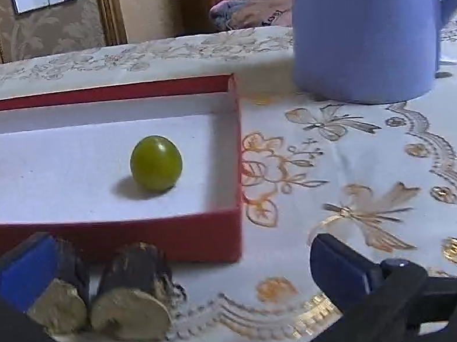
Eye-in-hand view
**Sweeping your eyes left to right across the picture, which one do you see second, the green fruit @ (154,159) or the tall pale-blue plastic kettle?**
the tall pale-blue plastic kettle

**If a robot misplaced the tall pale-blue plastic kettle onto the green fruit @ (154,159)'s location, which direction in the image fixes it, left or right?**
right

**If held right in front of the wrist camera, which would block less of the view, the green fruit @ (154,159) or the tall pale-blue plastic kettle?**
the green fruit

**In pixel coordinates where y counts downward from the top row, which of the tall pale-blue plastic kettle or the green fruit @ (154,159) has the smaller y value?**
the tall pale-blue plastic kettle

